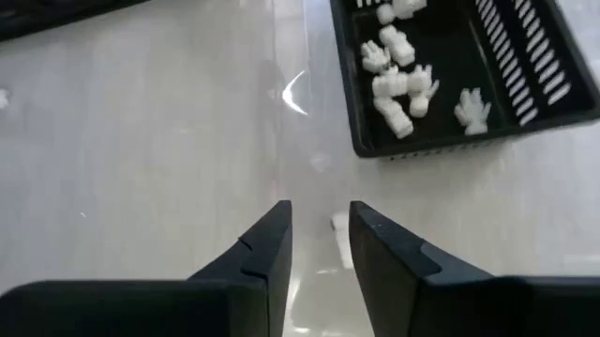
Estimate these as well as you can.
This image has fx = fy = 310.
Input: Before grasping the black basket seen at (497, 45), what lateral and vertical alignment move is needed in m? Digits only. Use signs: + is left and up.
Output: -0.119, 0.061
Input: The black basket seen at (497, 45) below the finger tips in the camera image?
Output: no
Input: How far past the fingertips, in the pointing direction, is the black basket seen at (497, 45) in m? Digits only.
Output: 0.118
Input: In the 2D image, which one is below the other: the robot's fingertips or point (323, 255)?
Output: point (323, 255)
